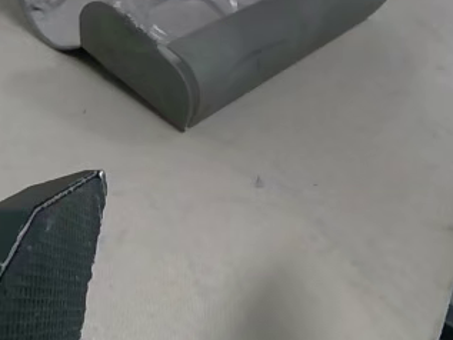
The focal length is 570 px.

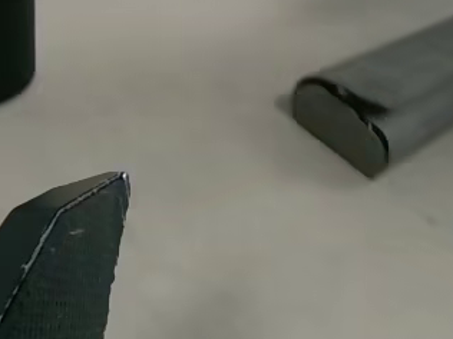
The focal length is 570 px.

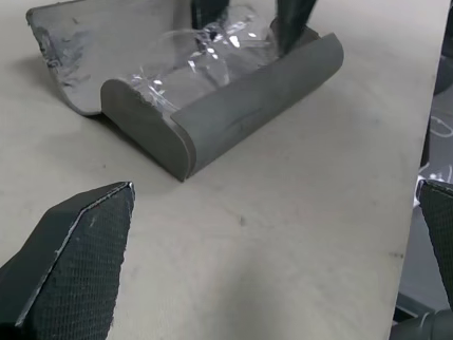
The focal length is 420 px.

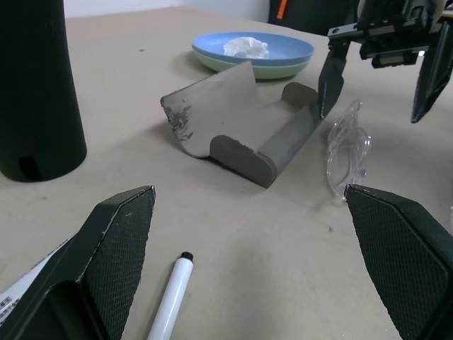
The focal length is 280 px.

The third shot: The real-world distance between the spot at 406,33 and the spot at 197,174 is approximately 30 centimeters.
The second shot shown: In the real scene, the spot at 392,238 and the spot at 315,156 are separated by 5 centimeters, point to point.
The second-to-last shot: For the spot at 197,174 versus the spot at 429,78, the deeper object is the spot at 429,78.
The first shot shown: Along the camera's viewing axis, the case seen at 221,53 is 19 centimeters out.
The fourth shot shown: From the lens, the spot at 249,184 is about 21 centimeters away.
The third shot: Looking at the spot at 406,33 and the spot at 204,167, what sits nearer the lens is the spot at 204,167.
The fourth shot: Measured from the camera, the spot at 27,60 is 15 centimeters away.
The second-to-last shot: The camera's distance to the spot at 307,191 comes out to 19 centimeters.
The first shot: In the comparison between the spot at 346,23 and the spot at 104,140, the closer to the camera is the spot at 104,140.
